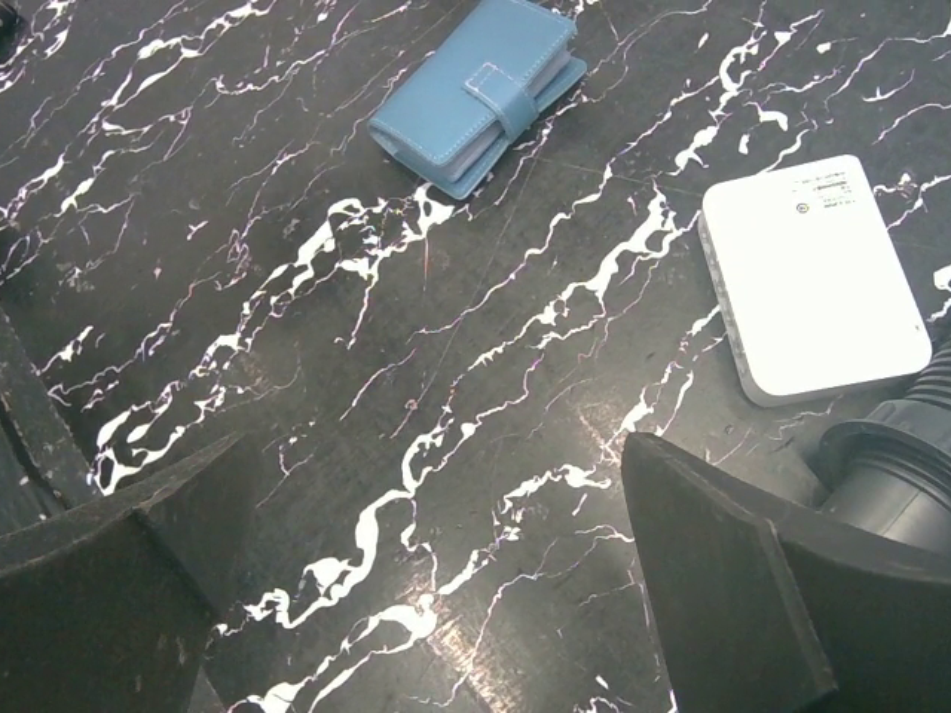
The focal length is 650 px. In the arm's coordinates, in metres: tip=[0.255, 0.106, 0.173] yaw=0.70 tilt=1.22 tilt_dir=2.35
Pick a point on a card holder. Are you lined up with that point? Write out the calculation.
Card holder: pixel (453, 118)
Going straight down, the gripper lands at: (520, 516)
Error right in the image ≈ -0.019 m
Error up in the image ≈ 0.194 m
Image right, in the arm's axes = (cos(yaw), sin(yaw)) = (cos(0.70), sin(0.70)) = (0.765, 0.644)
Image up, in the arm's axes = (-sin(yaw), cos(yaw)) = (-0.644, 0.765)
Move = error right × image right + error up × image up = -0.019 × (0.765, 0.644) + 0.194 × (-0.644, 0.765) = (-0.139, 0.136) m
Goal = tip + move = (0.255, 0.106) + (-0.139, 0.136) = (0.116, 0.242) m
Length of the move = √((-0.139)² + 0.136²) = 0.194 m
Lined up (within 0.02 m)? 0.194 ≥ 0.02, so no
